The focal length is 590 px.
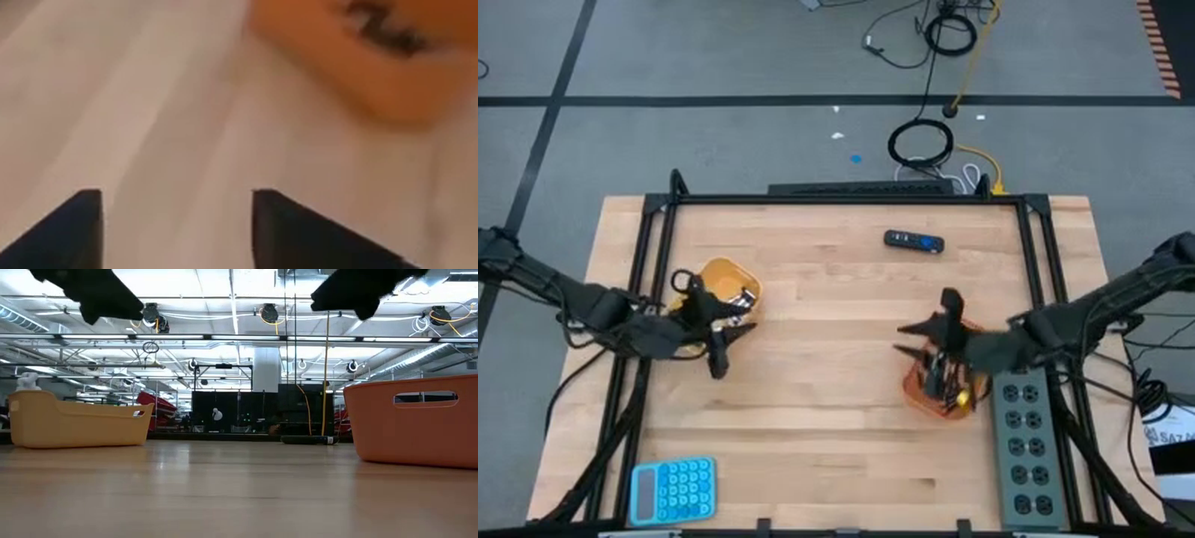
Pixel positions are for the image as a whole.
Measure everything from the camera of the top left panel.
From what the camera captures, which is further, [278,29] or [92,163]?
[278,29]

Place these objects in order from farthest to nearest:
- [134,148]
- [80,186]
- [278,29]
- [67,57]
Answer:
[278,29] → [67,57] → [134,148] → [80,186]

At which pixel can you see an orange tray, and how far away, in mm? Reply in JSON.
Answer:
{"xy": [399, 2], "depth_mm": 566}

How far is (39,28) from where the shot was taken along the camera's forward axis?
0.465 m

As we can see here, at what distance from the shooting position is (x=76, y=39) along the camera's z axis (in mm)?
463

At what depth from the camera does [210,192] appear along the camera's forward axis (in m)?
0.386

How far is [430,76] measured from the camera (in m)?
0.423

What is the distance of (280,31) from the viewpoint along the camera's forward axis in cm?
49.5

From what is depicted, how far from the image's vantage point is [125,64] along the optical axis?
45.3 cm

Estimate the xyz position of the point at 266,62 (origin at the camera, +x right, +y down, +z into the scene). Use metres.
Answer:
(0.020, -0.059, 0.487)

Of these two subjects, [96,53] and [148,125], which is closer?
[148,125]

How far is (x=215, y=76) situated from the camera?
0.463m

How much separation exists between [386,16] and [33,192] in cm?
35.7

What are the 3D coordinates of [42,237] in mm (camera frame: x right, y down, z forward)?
(-28, 15, 80)

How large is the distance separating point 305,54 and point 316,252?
16.34 inches

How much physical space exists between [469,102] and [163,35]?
9.82 inches

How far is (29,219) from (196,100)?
15.7 cm

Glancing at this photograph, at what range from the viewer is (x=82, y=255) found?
76 mm
